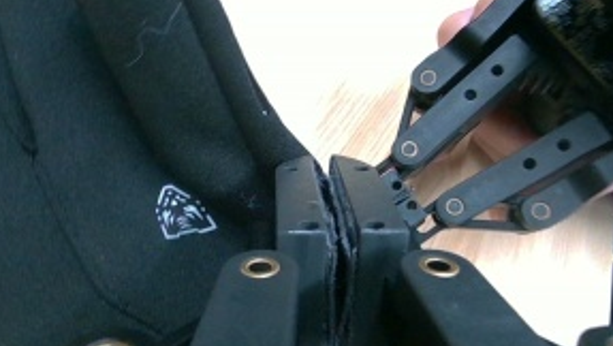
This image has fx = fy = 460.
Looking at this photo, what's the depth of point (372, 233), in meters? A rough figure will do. 0.08 m
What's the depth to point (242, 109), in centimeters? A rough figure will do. 13 cm
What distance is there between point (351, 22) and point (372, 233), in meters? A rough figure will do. 0.18 m
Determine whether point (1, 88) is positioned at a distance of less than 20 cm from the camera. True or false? true
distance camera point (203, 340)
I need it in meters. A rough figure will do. 0.06 m
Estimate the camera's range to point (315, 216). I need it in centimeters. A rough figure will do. 9 cm
